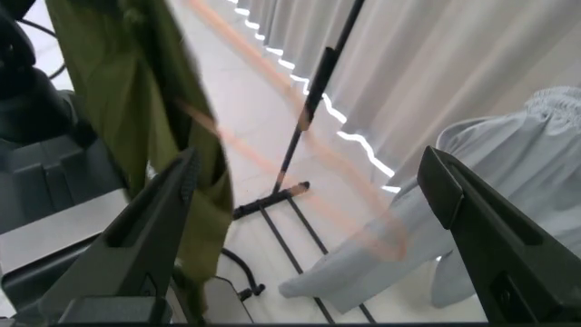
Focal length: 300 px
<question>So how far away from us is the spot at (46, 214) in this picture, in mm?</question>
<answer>It's roughly 346 millimeters from the lens.</answer>
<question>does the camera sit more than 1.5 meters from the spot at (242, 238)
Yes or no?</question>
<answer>no</answer>
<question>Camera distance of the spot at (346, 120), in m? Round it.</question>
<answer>The depth is 1.67 meters.</answer>
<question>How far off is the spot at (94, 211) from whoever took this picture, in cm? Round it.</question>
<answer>Around 36 centimeters.</answer>
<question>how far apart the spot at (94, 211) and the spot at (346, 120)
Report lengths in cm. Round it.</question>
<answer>roughly 146 centimeters</answer>
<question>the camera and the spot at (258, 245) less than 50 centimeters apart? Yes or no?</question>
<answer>no</answer>
